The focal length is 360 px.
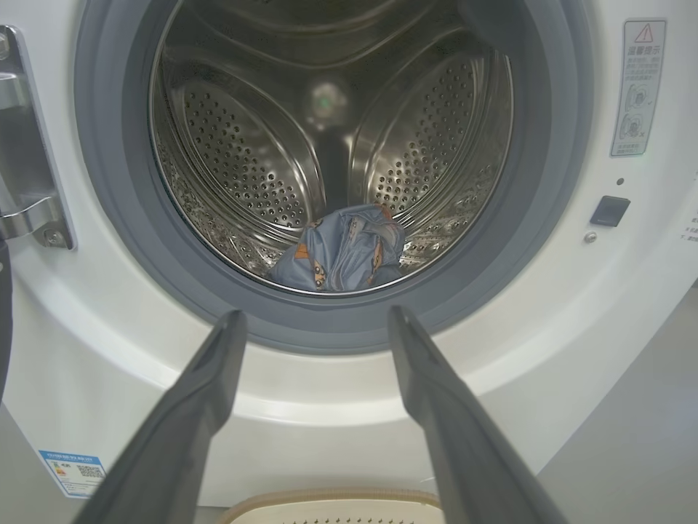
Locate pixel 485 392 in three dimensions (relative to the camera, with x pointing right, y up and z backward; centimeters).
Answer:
(12.4, -11.9, -33.4)

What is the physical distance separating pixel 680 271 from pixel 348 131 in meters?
0.398

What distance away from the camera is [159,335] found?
0.295 metres

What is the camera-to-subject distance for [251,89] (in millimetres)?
470

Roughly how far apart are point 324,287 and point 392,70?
30.2 cm

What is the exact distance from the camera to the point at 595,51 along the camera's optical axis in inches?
7.81

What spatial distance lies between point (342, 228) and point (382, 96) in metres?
0.201

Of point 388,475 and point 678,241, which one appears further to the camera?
point 388,475

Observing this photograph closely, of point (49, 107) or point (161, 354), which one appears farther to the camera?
point (161, 354)

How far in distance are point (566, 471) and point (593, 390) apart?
331mm

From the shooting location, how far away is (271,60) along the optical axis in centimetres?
45.1

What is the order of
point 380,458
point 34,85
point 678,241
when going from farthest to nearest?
point 380,458
point 678,241
point 34,85

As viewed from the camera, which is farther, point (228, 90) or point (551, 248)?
point (228, 90)

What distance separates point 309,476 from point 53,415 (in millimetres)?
265

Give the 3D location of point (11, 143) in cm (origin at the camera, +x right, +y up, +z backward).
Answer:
(-20.0, 7.0, -19.0)

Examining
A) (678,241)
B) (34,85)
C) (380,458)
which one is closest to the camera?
(34,85)

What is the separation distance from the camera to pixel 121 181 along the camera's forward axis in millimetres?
221

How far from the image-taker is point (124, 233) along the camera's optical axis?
24.1cm

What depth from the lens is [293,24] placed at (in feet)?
1.371

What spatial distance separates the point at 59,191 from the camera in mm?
219

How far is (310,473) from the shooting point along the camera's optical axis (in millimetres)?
384

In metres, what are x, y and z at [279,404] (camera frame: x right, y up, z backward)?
(-0.066, -0.137, -0.341)

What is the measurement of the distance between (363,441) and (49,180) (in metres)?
0.344
